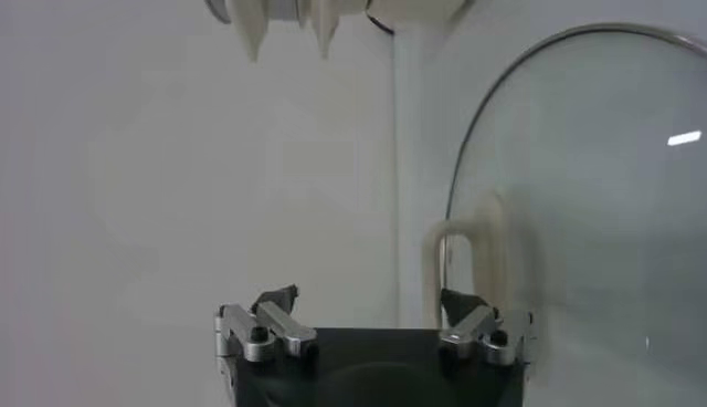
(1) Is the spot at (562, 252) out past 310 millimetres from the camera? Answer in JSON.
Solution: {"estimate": false}
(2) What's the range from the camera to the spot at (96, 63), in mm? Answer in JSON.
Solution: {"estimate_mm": 557}
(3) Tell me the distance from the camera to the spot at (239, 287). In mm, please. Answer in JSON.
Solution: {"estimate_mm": 569}
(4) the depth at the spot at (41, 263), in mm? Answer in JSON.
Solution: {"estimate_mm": 544}
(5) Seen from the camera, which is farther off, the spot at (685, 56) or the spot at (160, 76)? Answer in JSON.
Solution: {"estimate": "spot at (160, 76)"}
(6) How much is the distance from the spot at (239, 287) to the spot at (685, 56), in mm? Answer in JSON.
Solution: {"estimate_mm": 561}
